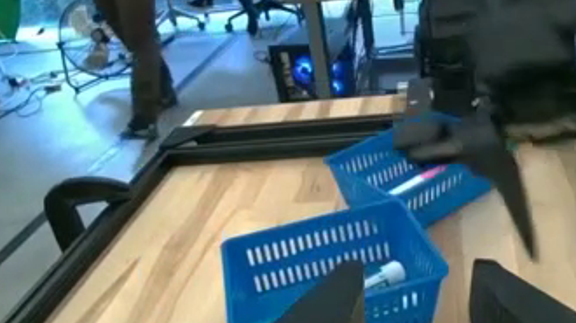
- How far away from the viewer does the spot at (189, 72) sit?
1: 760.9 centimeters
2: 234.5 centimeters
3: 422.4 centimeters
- 3
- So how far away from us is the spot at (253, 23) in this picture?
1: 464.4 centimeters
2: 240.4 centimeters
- 1
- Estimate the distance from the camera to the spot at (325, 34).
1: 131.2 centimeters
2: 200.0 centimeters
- 2
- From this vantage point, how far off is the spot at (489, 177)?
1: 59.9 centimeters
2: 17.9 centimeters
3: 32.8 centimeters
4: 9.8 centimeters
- 3
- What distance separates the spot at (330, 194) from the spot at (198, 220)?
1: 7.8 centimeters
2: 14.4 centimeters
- 2
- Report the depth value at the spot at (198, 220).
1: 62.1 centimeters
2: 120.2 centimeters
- 1
